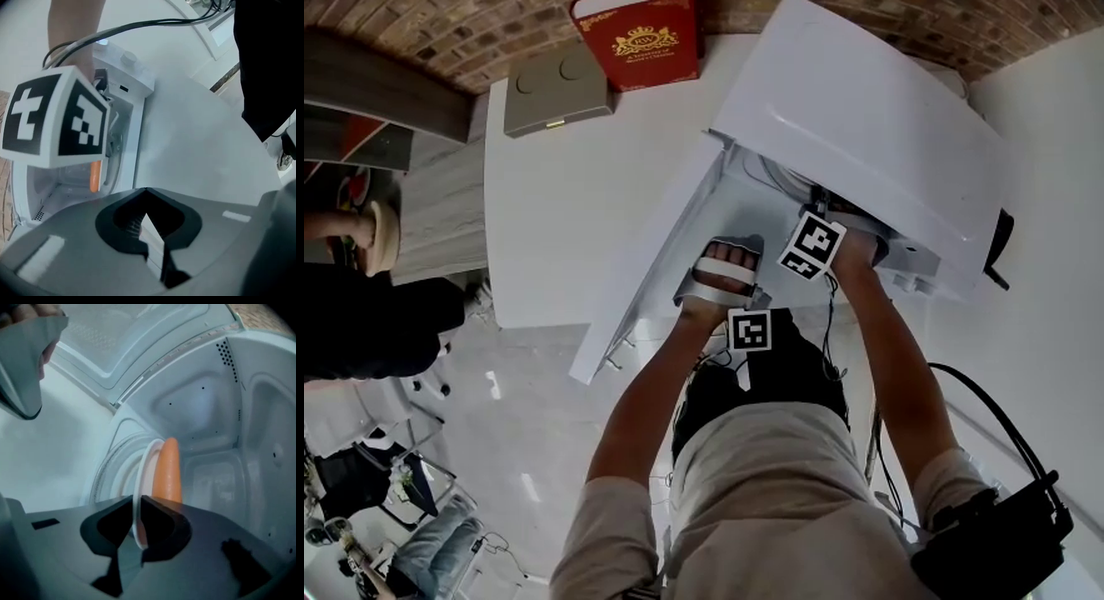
Please determine how far apart the spot at (205, 403) and the tapered carrot at (166, 472) are. Give it in meters.
0.142

Of the two, the spot at (168, 396) and the spot at (166, 496), which is closest to the camera?
spot at (166, 496)

What depth does the camera see the tapered carrot at (166, 472) at, in meters?
0.122

Work out how far the spot at (113, 398) is from the camera's viewpoint. Give it in meters.
0.134

